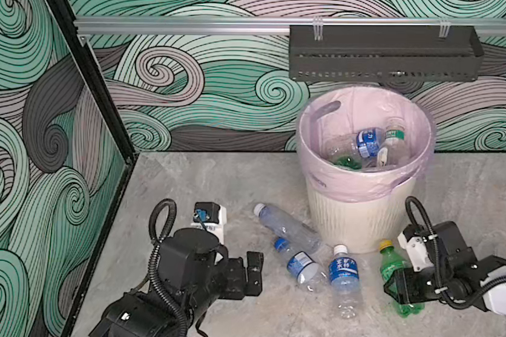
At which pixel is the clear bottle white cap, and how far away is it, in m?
(284, 225), 1.025 m
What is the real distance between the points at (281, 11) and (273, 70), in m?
0.152
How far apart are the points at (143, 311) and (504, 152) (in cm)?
107.1
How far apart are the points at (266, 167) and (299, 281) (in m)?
0.383
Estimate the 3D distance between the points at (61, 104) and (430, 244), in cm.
83.2
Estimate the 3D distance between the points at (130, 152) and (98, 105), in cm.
17.6
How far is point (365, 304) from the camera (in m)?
0.950
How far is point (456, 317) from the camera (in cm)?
93.0
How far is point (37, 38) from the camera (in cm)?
88.4
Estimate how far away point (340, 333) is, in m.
0.907
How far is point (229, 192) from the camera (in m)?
1.148
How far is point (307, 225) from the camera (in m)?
1.023
